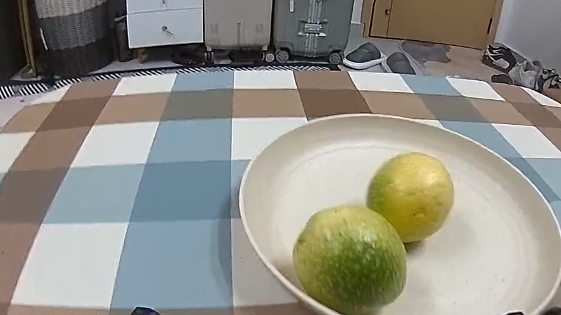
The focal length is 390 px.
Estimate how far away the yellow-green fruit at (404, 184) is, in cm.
24.5
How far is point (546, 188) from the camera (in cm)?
34.1
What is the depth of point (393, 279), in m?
0.190
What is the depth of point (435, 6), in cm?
264.6
